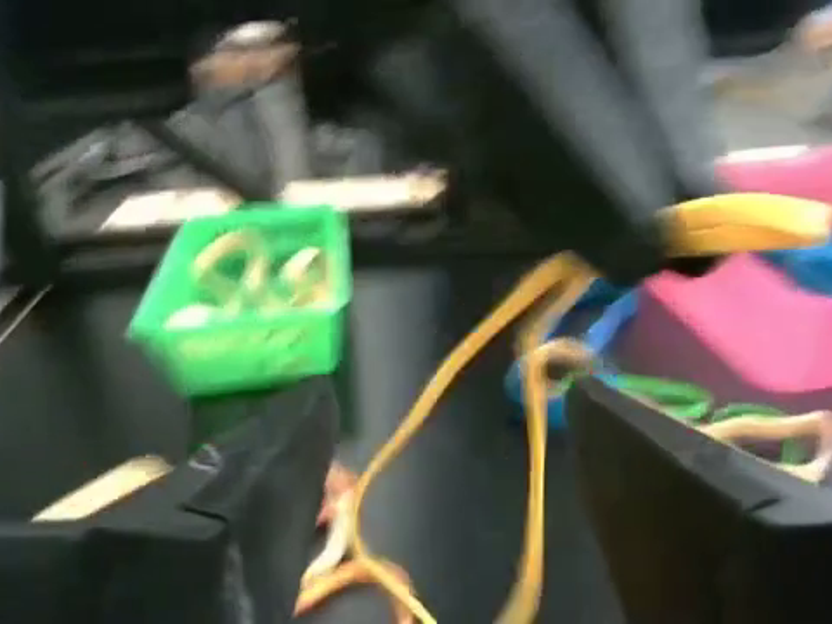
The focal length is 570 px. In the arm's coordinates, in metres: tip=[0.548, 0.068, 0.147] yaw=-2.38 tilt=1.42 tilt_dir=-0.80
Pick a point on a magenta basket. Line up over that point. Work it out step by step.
Magenta basket: at (799, 340)
Where the gripper would land: (461, 403)
Gap right in the image ≈ 0.183 m
Gap up in the image ≈ 0.154 m
Image right, in the arm's axes = (cos(yaw), sin(yaw)) = (cos(-2.38), sin(-2.38)) = (-0.724, -0.690)
Image up, in the arm's axes = (-sin(yaw), cos(yaw)) = (0.690, -0.724)
Move = gap right × image right + gap up × image up = 0.183 × (-0.724, -0.690) + 0.154 × (0.690, -0.724) = (-0.026, -0.238) m
Target = tip + move = (0.548, 0.068) + (-0.026, -0.238) = (0.522, -0.170) m
Length of the move = √((-0.026)² + (-0.238)²) = 0.239 m
Lined up already (within 0.02 m)? 0.239 ≥ 0.02, so no
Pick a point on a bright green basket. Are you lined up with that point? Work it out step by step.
Bright green basket: at (257, 349)
Where the gripper would land: (461, 403)
Gap right in the image ≈ -0.101 m
Gap up in the image ≈ 0.179 m
Image right, in the arm's axes = (cos(yaw), sin(yaw)) = (cos(-2.38), sin(-2.38)) = (-0.724, -0.690)
Image up, in the arm's axes = (-sin(yaw), cos(yaw)) = (0.690, -0.724)
Move = gap right × image right + gap up × image up = -0.101 × (-0.724, -0.690) + 0.179 × (0.690, -0.724) = (0.197, -0.060) m
Target = tip + move = (0.548, 0.068) + (0.197, -0.060) = (0.745, 0.008) m
Length of the move = √(0.197² + (-0.060)²) = 0.206 m
Lined up (within 0.02 m)? 0.206 ≥ 0.02, so no
